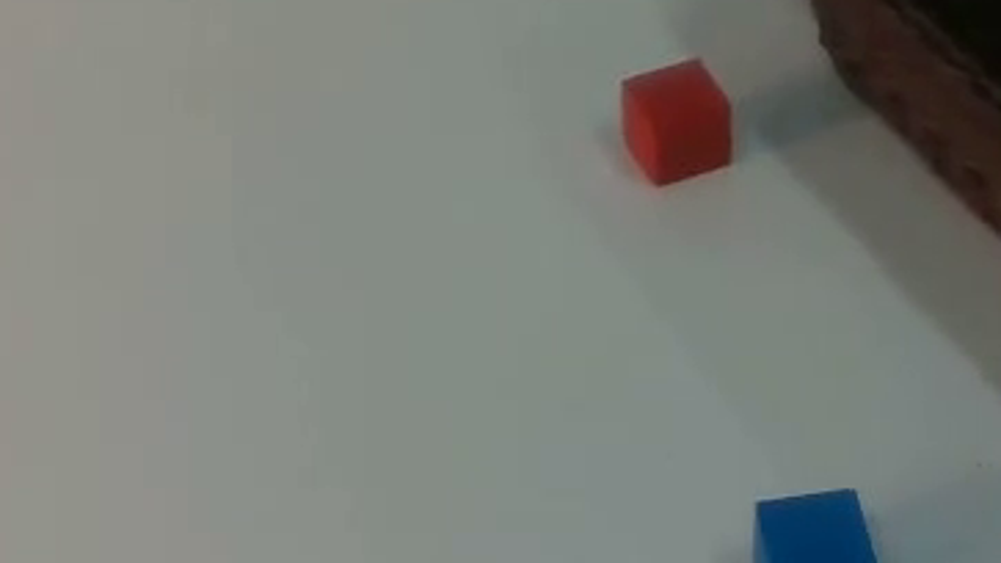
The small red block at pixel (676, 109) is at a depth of 56.8 cm.
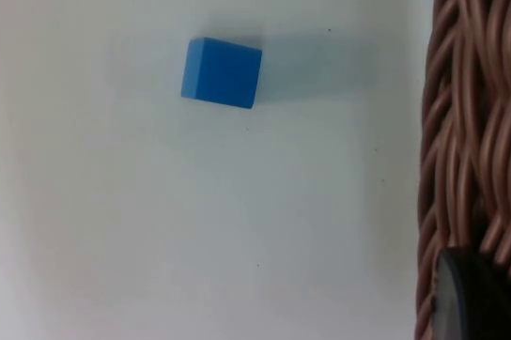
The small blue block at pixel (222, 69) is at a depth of 26.7 cm.
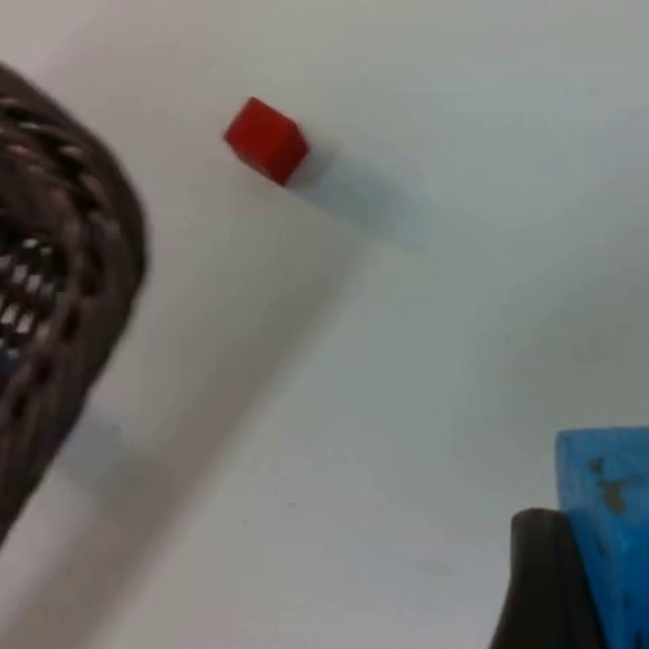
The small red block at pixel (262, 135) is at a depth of 41.6 cm.
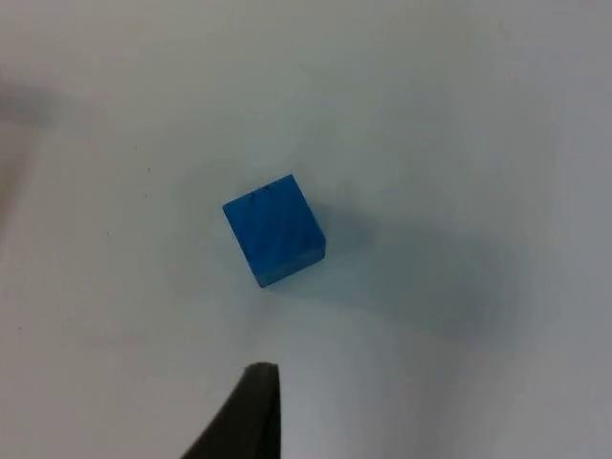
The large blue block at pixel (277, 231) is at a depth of 34.7 cm.
